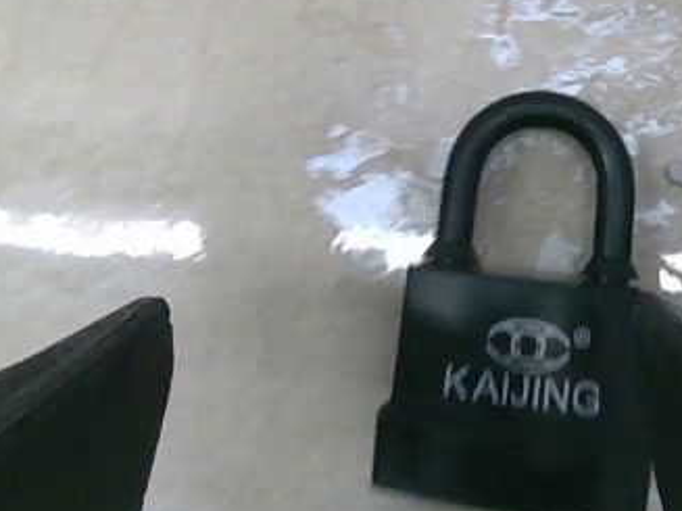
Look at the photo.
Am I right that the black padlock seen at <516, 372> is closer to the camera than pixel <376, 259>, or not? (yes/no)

yes

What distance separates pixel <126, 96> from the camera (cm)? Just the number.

20.5

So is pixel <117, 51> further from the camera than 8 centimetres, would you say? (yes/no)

yes

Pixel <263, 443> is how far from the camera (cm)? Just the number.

20.2

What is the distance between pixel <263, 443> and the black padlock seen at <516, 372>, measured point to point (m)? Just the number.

0.069

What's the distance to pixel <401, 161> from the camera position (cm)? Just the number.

19.3

